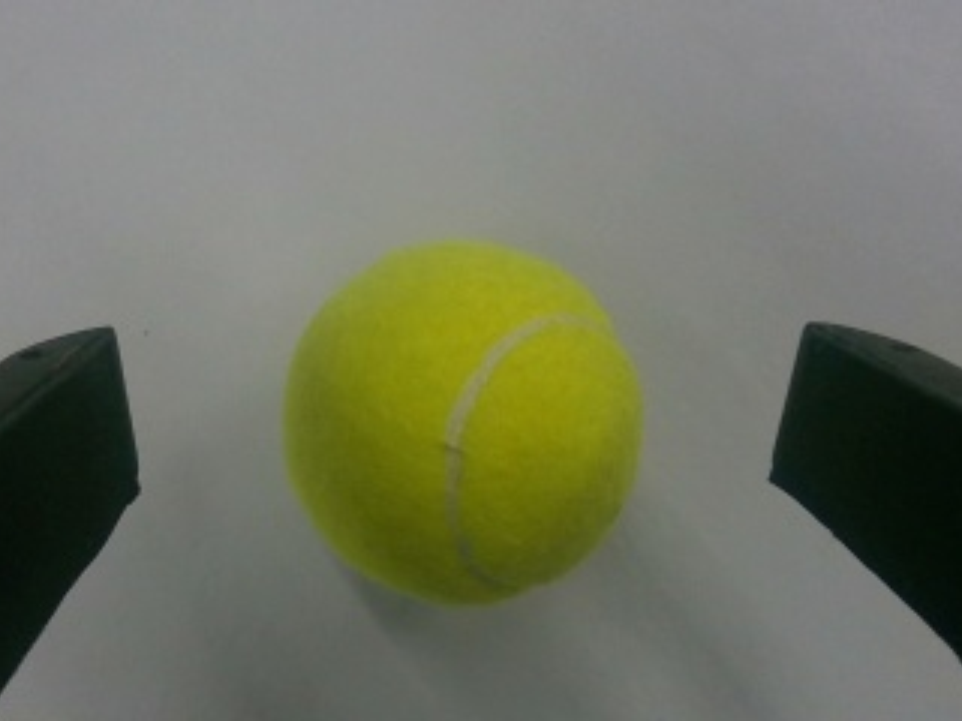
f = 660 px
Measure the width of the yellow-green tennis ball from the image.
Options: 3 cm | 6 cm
6 cm
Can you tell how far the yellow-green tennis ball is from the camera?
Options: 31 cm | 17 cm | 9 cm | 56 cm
9 cm
